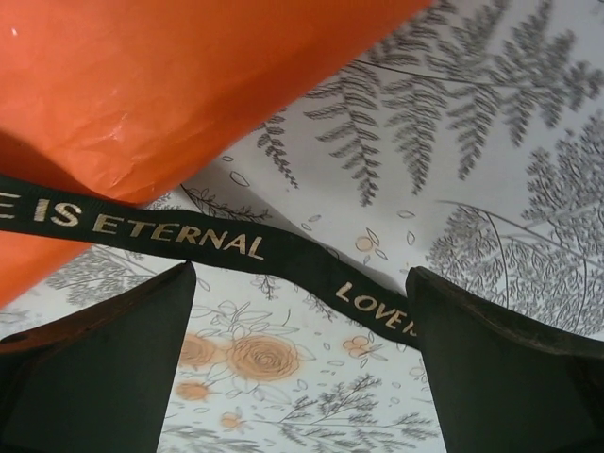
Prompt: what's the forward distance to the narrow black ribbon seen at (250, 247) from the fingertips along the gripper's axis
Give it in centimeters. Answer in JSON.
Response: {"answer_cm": 0.9}

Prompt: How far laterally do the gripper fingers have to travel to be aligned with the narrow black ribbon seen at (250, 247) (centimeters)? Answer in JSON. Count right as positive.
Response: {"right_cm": -2.0}

